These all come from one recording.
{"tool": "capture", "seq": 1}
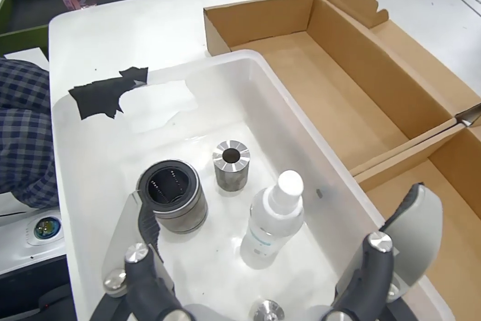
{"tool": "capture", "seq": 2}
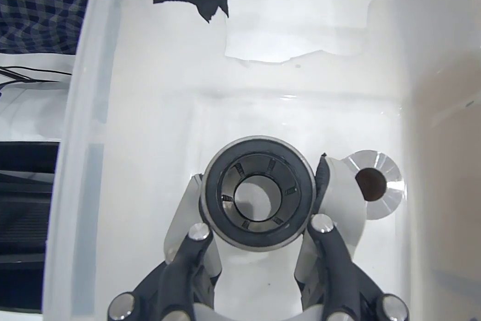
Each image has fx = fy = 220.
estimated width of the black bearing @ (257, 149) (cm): 5.3
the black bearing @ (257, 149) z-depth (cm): 10.6
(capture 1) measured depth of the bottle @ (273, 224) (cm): 13.8
